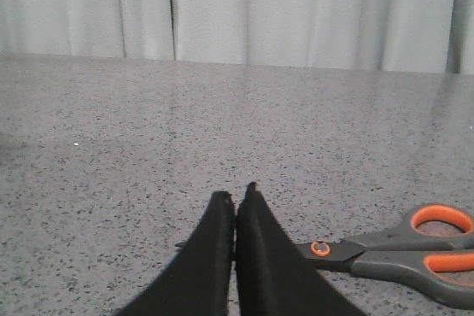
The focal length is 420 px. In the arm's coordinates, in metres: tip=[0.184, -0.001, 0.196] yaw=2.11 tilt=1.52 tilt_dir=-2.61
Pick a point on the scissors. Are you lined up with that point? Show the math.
Scissors: at (407, 251)
Spot straight below the gripper: below the picture
Error right in the picture ≈ 0.103 m
Error up in the picture ≈ 0.090 m
Picture right, in the arm's axes = (cos(yaw), sin(yaw)) = (cos(2.11), sin(2.11)) = (-0.513, 0.858)
Picture up, in the arm's axes = (-sin(yaw), cos(yaw)) = (-0.858, -0.513)
Move = error right * picture right + error up * picture up = 0.103 * (-0.513, 0.858) + 0.090 * (-0.858, -0.513) = (-0.130, 0.042) m
New position = tip + move = (0.184, -0.001) + (-0.130, 0.042) = (0.054, 0.041) m
Distance to move = sqrt((-0.130)^2 + 0.042^2) = 0.137 m
Lined up (within 0.02 m)? 0.137 >= 0.02, so no
